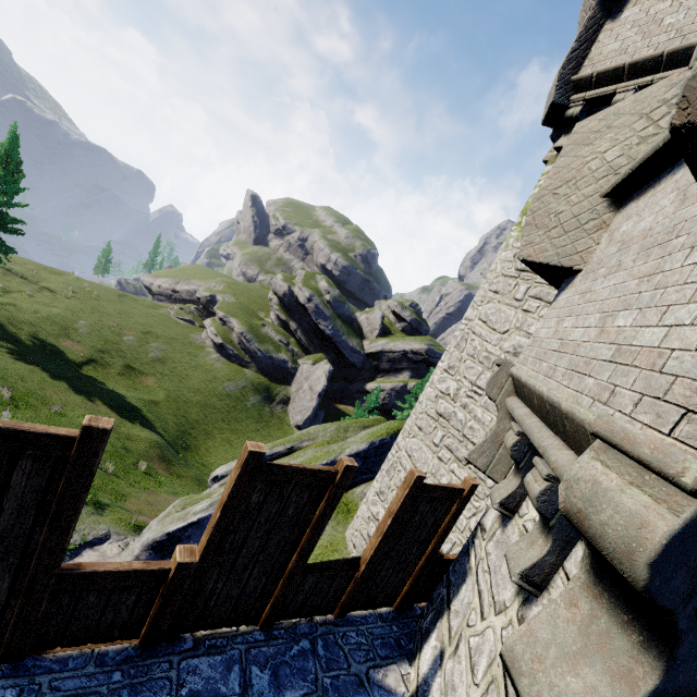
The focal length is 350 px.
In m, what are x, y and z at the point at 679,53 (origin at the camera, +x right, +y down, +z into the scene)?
(5.50, -4.90, 5.80)

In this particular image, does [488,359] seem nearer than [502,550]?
No

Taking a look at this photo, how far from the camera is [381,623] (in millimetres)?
4301

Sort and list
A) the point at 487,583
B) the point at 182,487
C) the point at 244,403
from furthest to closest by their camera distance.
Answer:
1. the point at 244,403
2. the point at 182,487
3. the point at 487,583

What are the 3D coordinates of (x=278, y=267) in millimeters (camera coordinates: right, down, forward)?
(-15470, -17868, 76750)

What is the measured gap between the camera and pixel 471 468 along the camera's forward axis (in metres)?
7.04

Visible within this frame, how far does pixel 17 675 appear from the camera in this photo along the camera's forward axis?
2.52 metres

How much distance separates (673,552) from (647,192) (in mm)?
3151

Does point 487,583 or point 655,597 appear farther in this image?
point 487,583

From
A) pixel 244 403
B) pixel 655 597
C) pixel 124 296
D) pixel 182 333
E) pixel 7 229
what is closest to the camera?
pixel 655 597

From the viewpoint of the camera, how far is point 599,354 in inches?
90.7

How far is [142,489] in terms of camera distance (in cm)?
2017

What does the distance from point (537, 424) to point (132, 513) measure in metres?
18.3

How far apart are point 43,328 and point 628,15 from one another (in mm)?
44243

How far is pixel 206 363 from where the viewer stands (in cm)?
4428

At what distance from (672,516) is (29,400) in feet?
104

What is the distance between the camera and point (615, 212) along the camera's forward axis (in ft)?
11.8

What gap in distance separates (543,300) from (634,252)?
454cm

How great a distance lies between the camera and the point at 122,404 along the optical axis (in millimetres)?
30000

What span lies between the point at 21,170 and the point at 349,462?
4154cm

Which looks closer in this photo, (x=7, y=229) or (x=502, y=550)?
(x=502, y=550)

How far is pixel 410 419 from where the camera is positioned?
8.96 metres

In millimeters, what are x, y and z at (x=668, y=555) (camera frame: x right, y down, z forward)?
(1103, 716, 1202)
